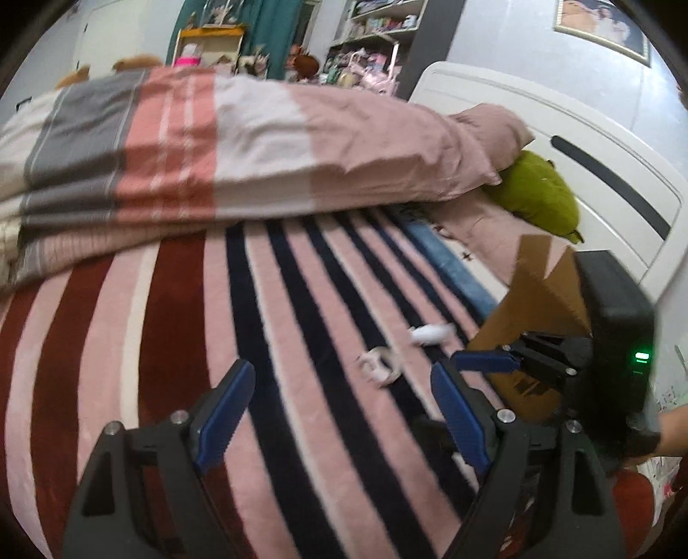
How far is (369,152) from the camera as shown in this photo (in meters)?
0.432

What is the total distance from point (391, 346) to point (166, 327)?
0.255m

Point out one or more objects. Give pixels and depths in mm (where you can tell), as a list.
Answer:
- cardboard box (538,301): 209 mm
- pink pillow (495,129): 488 mm
- green plush (538,194): 544 mm
- white headboard (581,142)
- roll (381,366): 267 mm
- striped duvet (258,151): 357 mm

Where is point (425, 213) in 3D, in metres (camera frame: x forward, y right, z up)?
(0.625, 0.209, 0.196)

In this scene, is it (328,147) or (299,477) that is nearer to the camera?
(299,477)

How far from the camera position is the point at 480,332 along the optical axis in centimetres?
30.6

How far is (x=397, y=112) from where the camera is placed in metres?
0.474

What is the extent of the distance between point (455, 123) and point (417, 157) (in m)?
0.179

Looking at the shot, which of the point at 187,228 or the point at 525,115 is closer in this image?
the point at 187,228

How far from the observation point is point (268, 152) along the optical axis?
0.362m

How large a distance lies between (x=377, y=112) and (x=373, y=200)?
0.686ft

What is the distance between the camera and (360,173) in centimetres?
43.6

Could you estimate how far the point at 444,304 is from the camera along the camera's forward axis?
0.388 metres

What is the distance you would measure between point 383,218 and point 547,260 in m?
0.353

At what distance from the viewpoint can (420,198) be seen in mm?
528

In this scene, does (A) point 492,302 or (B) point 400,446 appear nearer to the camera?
(B) point 400,446

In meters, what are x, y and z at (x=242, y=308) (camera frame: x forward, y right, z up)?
(0.287, -0.115, -0.019)

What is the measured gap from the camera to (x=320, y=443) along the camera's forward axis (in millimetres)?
199
